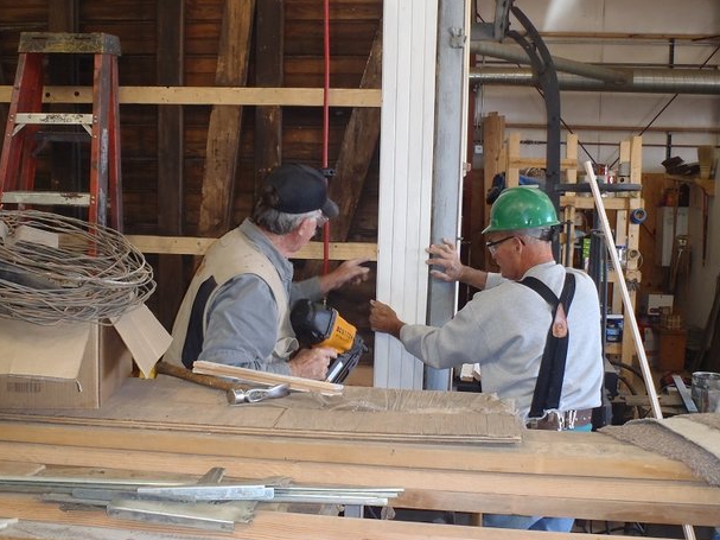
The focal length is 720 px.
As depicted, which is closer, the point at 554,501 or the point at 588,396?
the point at 554,501

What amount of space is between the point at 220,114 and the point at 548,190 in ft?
5.55

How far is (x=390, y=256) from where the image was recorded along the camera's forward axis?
3012 mm

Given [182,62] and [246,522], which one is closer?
[246,522]

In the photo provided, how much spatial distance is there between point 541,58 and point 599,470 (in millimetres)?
3059

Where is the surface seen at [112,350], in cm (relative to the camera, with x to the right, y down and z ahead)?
(-63, 21, 186)

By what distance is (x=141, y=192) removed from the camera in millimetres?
3380

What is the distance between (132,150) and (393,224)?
1.30 metres

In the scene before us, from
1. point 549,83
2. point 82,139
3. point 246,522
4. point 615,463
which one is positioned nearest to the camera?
point 246,522

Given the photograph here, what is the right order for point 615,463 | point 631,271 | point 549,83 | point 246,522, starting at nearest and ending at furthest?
point 246,522, point 615,463, point 549,83, point 631,271

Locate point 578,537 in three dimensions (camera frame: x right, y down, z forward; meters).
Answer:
(0.39, 0.48, 1.28)

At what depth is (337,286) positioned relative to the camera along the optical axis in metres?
2.96

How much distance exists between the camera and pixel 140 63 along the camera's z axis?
130 inches

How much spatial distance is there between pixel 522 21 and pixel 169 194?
1.95 meters

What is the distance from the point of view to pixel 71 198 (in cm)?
295

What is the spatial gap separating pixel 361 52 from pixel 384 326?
1.18 metres

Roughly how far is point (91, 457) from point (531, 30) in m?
3.16

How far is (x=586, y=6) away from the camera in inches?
399

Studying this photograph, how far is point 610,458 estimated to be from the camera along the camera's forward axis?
1.53 meters

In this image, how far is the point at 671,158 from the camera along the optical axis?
10.1 meters

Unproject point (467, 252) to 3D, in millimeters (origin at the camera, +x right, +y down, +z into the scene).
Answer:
(1430, -234, 9472)

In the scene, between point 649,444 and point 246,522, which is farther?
point 649,444

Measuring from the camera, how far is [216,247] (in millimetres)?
2419
